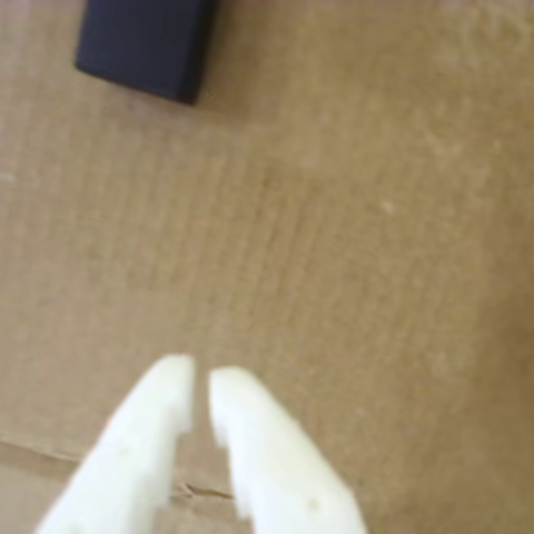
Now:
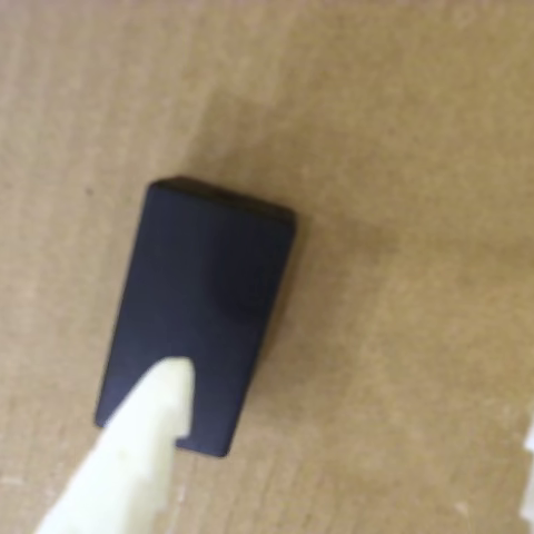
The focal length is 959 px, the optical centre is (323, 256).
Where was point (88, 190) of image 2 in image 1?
out of view
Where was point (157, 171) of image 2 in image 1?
out of view
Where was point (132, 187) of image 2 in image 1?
out of view
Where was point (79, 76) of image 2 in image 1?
out of view
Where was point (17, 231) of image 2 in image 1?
out of view
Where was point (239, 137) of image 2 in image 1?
out of view
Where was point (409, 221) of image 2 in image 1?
out of view
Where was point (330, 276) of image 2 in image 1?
out of view
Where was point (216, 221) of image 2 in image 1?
out of view
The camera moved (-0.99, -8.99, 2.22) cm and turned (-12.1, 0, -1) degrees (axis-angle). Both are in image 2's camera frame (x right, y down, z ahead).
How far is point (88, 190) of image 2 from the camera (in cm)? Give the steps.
Same point in image 1: out of view, so can't triangulate
Depth ≈ 13.9 cm
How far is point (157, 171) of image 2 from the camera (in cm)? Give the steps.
Same point in image 1: out of view, so can't triangulate
Depth ≈ 13.8 cm
